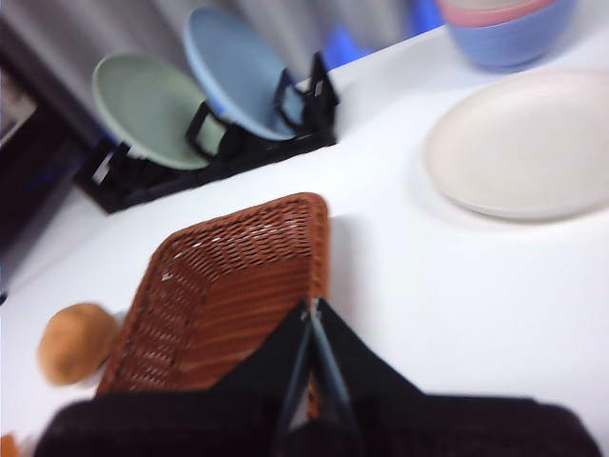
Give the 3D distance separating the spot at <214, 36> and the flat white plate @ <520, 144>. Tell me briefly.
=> ~39.6 centimeters
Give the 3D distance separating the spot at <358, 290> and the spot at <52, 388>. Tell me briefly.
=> ~34.9 centimeters
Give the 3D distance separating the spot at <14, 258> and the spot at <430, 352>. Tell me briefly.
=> ~73.6 centimeters
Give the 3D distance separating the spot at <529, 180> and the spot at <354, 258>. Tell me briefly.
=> ~17.4 centimeters
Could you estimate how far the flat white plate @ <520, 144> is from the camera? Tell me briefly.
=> 42.5 centimeters.
